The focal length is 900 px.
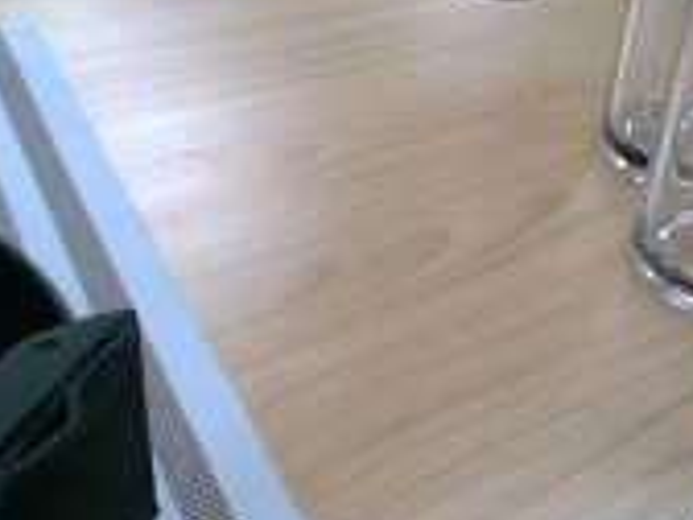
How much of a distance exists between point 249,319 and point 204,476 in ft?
0.18

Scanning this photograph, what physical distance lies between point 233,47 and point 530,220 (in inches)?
6.33

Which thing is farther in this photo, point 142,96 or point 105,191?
point 142,96

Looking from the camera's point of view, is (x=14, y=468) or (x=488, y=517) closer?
(x=14, y=468)

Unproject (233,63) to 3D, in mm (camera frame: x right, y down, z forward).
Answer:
(-46, -82, 385)

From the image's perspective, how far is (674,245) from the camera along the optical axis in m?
0.27

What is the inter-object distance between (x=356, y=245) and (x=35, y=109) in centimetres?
14.3

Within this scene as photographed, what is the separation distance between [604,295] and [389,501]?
104 mm

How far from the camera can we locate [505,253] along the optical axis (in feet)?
0.97

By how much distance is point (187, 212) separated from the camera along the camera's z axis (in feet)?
1.01

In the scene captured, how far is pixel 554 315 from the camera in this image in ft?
0.90

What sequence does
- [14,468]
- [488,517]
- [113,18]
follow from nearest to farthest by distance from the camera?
[14,468] < [488,517] < [113,18]

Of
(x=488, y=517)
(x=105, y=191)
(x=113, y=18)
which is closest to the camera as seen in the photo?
(x=488, y=517)

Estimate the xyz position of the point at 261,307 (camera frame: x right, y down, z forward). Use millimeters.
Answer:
(-25, 15, 275)

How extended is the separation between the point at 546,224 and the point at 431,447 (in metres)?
0.11

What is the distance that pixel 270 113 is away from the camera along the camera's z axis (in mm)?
357

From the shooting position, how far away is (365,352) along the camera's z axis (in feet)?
0.86

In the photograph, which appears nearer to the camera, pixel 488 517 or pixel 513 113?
pixel 488 517

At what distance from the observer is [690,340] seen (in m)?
0.27

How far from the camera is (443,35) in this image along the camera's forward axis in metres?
0.41

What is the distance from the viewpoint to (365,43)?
15.77 inches

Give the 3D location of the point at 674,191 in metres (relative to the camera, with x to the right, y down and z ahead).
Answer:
(0.098, -0.020, 0.260)

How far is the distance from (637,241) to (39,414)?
0.24 meters
